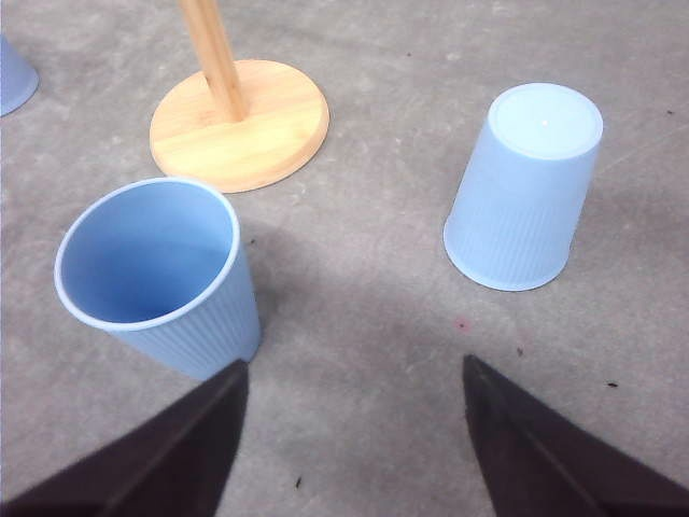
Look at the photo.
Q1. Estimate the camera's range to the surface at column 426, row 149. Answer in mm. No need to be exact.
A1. around 391 mm

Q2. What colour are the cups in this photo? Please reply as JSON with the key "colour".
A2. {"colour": "light blue"}

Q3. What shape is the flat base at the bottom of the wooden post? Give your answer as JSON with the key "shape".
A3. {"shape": "round"}

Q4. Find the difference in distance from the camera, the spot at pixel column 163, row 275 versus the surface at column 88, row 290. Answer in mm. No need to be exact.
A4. around 57 mm

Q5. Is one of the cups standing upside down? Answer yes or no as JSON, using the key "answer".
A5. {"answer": "yes"}

